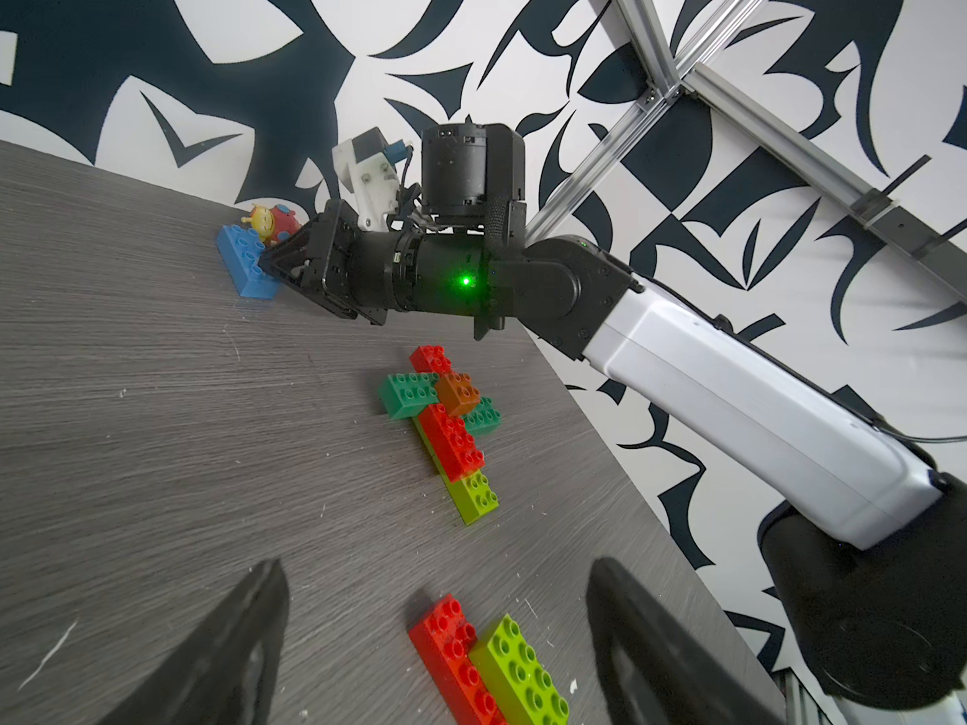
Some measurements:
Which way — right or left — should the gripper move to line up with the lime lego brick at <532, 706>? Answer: right
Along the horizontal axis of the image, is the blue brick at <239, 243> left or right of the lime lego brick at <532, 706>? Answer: left
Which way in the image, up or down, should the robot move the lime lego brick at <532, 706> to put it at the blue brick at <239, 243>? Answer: up
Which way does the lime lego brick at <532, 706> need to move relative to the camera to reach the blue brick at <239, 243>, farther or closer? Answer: farther
